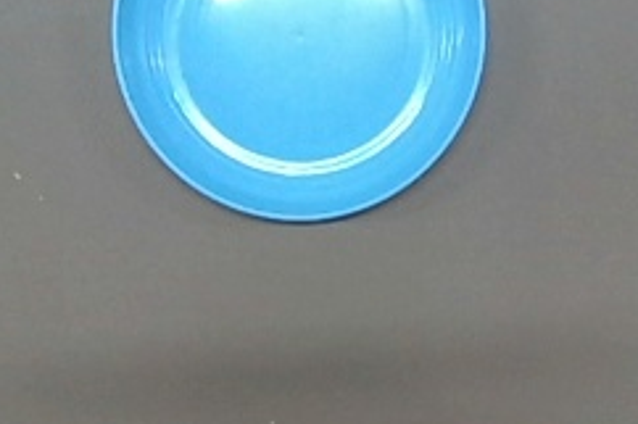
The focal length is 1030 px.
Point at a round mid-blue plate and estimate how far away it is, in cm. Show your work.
Pixel: (301, 1)
Endpoints: (114, 31), (483, 31)
Apparent size = 483 - 114 = 369 px
True size ~ 19.6 cm
Depth = focal length * true size / apparent size = 1030 * 19.6 / 369 = 54.7 cm
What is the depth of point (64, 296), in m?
0.579
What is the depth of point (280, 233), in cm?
57.5
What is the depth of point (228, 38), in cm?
55.6
